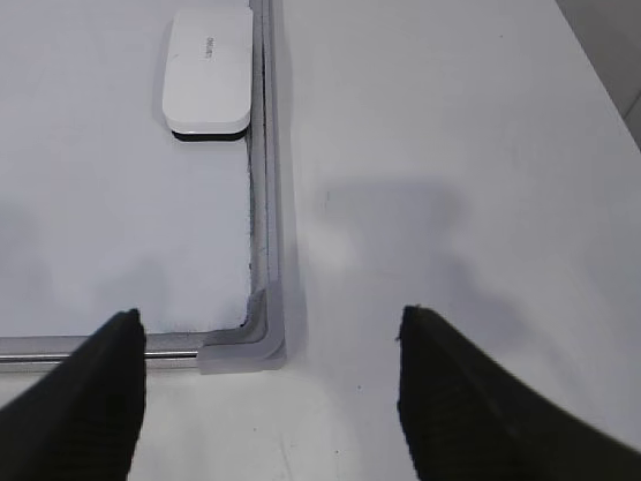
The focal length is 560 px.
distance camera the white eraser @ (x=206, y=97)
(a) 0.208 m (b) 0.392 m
b

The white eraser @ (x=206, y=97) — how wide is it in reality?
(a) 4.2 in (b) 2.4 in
b

